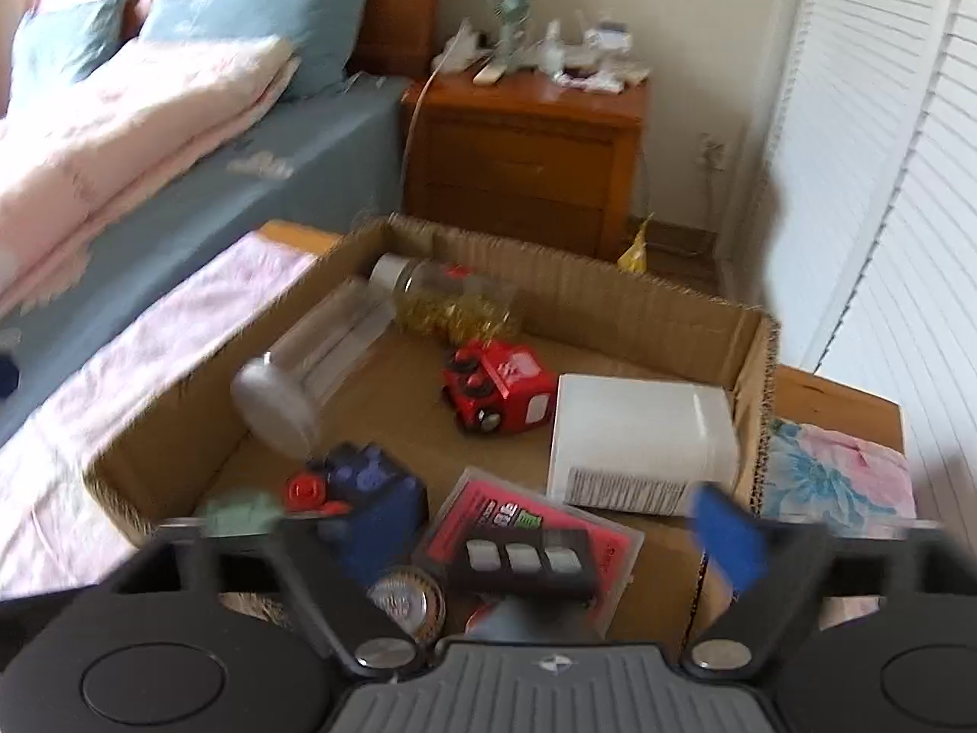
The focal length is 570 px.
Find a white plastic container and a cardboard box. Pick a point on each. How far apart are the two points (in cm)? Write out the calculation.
White plastic container: at (631, 444), depth ≈ 23.9 cm
Cardboard box: at (593, 317), depth ≈ 34.7 cm
Difference across the image ≈ 6.2 cm
Depth difference = 34.7 - 23.9 = 10.8 cm
Straight-line distance = √(difference across the image² + depth difference²) = √(6.2² + 10.8²) = 12.5 cm
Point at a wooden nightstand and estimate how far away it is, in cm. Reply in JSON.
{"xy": [525, 158], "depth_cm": 108.4}
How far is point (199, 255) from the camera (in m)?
0.609
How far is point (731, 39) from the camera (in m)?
1.202
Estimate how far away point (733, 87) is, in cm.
127.9
